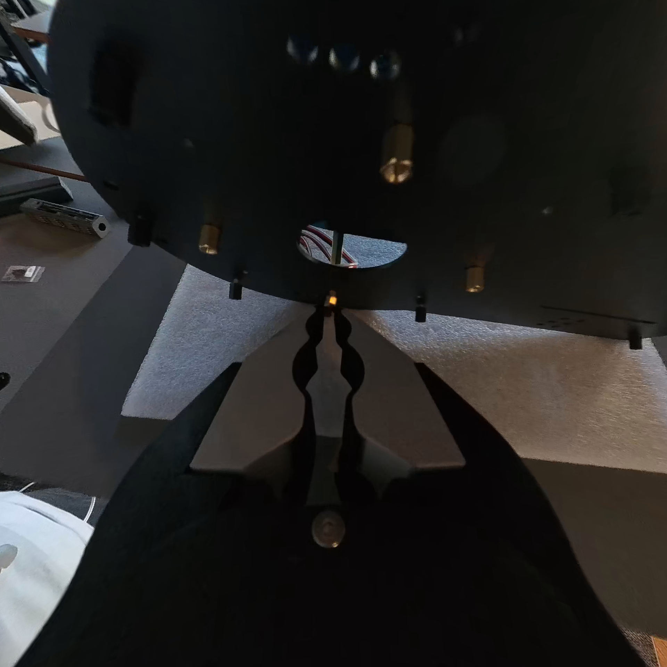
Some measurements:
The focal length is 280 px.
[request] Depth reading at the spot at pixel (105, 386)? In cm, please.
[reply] 14.5 cm
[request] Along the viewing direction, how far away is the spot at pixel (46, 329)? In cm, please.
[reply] 52.2 cm
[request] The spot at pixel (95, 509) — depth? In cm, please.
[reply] 16.1 cm
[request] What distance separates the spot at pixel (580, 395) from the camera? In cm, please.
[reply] 16.5 cm
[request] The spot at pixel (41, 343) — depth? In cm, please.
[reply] 50.8 cm
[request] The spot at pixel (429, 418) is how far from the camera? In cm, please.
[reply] 7.6 cm
